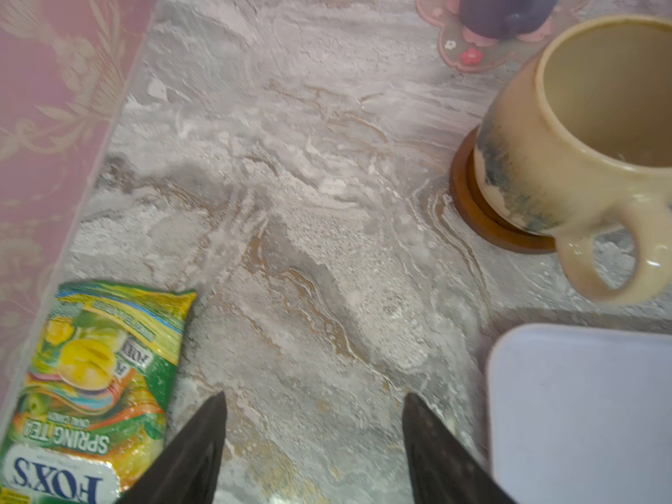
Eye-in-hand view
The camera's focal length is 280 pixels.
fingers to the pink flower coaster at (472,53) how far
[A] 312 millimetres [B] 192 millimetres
[A]
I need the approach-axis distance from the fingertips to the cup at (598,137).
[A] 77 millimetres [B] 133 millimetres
[B]
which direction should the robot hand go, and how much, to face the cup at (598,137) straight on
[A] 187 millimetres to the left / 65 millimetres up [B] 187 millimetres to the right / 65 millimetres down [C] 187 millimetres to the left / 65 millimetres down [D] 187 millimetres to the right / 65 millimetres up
[D]
